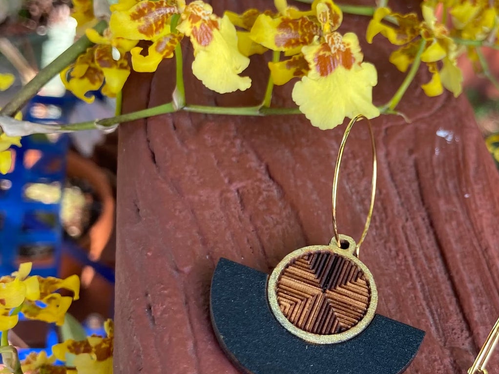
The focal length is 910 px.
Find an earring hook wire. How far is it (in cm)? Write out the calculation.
Pixel: (339, 176)
Edges: (355, 253), (359, 114)
Size in the image = √((359 − 355)² + (253 − 114)²) = 139 px
Real size ≈ 2.6 cm
Depth = focal length × real size ÷ size in the image = 910 × 2.6 ÷ 139 = 17.0 cm
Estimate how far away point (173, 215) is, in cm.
16.7
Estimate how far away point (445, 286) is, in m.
0.169
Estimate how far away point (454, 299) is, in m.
0.167
